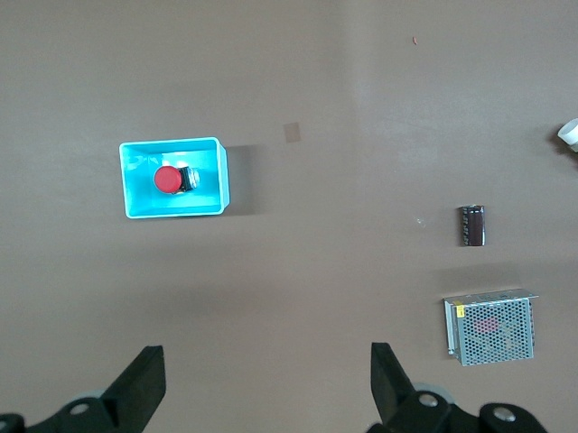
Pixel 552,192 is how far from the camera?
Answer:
Looks like 540 mm.
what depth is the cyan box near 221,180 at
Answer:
Close to 496 mm.
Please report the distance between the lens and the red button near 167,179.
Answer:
The depth is 489 mm.
